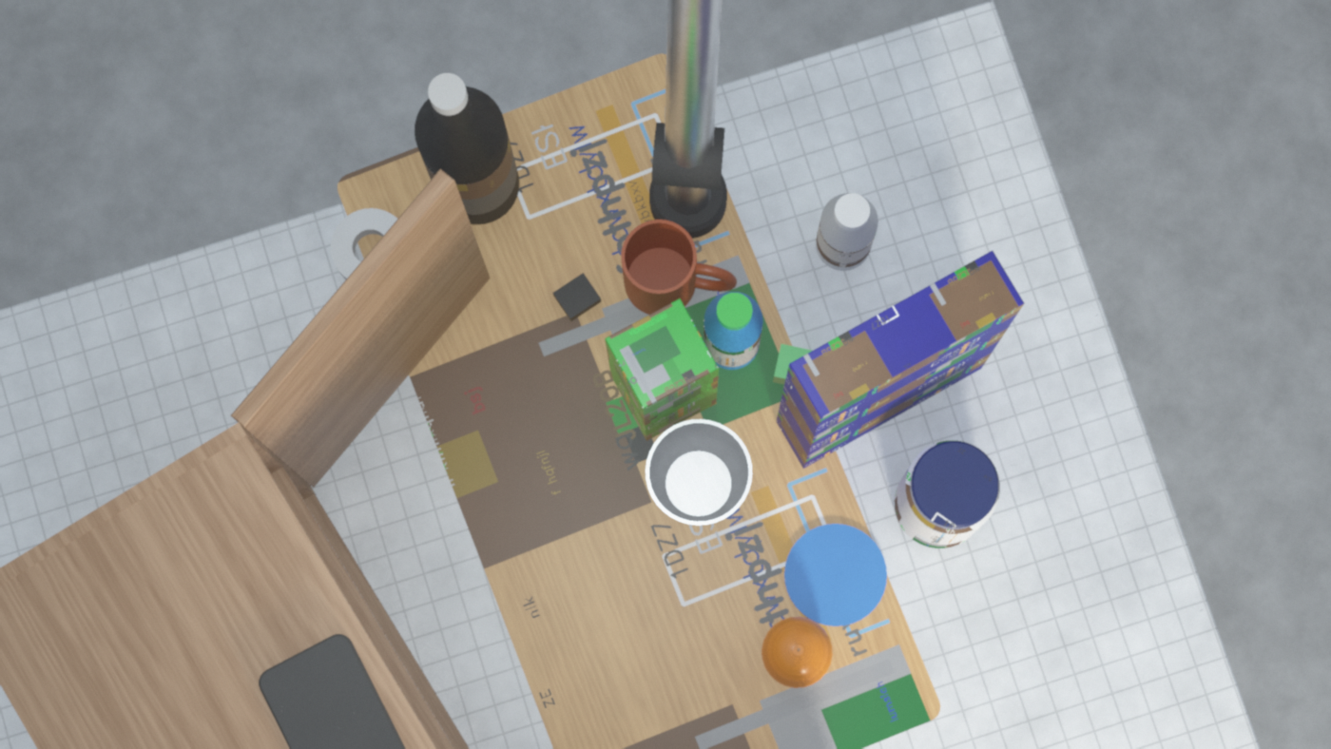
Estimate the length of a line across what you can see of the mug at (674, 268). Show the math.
Real size ≈ 8.1 cm
Endpoints: (657, 219), (687, 303)
Size in pixels = sqrt((687 - 657)^2 + (303 - 219)^2) = 89 px
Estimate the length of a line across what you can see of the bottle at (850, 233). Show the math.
Real size ≈ 4.7 cm
Endpoints: (819, 224), (872, 239)
Size in pixels = sqrt((872 - 819)^2 + (239 - 224)^2) = 55 px
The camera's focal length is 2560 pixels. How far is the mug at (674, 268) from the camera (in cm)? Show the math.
Distance from the camera = focal length * real size / size in pixels = 2560 * 8.1 / 89 = 233.0 cm
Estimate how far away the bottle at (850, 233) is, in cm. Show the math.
Distance from the camera = focal length * real size / size in pixels = 2560 * 4.7 / 55 = 218.8 cm
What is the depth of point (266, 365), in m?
2.29
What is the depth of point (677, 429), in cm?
219.8
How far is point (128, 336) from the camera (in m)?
2.29
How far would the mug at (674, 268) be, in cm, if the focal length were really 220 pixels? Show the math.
Distance from the camera = focal length * real size / size in pixels = 220 * 8.1 / 89 = 20.0 cm
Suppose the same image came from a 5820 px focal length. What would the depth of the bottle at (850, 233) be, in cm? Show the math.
Distance from the camera = focal length * real size / size in pixels = 5820 * 4.7 / 55 = 497.3 cm
